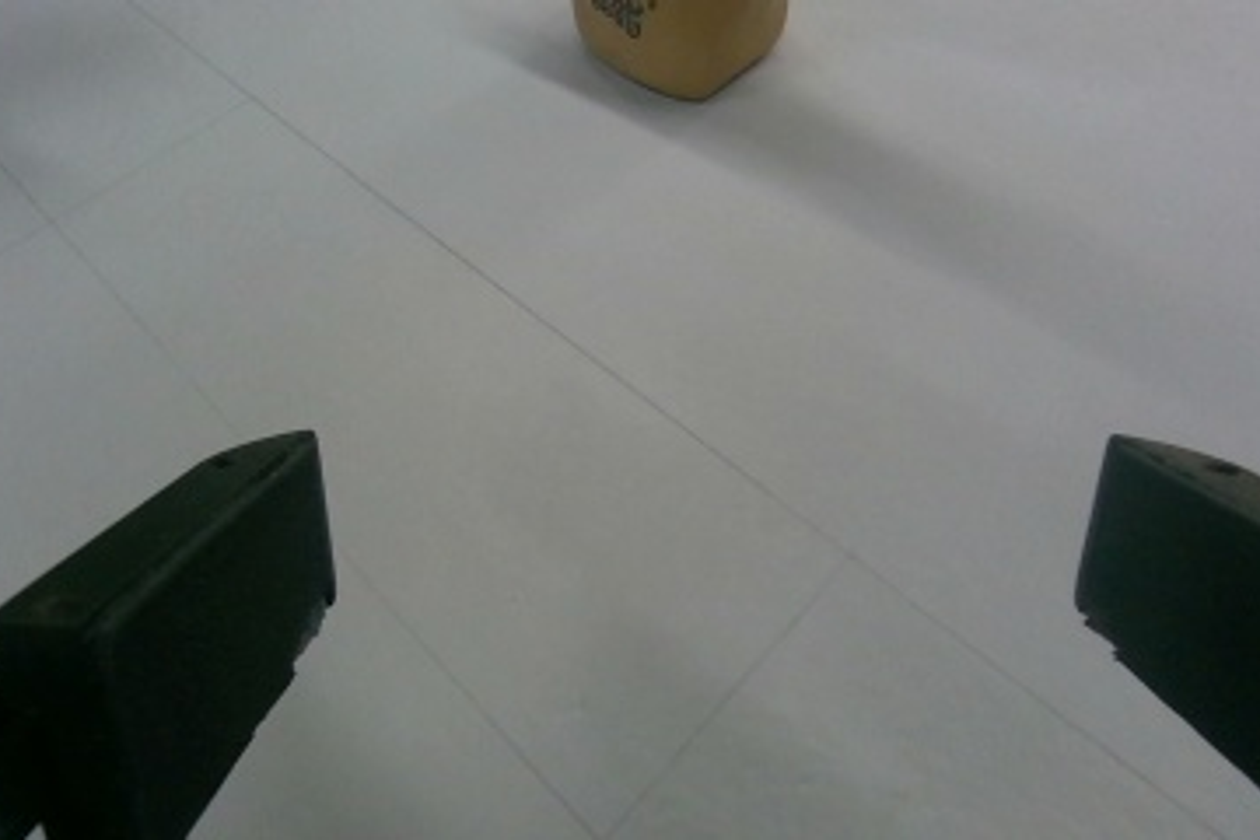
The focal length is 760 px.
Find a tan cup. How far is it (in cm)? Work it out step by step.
Pixel: (680, 43)
Endpoints: (593, 50), (768, 50)
Apparent size = 768 − 593 = 175 px
True size ≈ 6.7 cm
Depth = focal length × true size ÷ apparent size = 760 × 6.7 ÷ 175 = 29.1 cm
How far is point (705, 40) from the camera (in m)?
0.27
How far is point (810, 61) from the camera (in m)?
0.30
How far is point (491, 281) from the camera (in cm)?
25.8
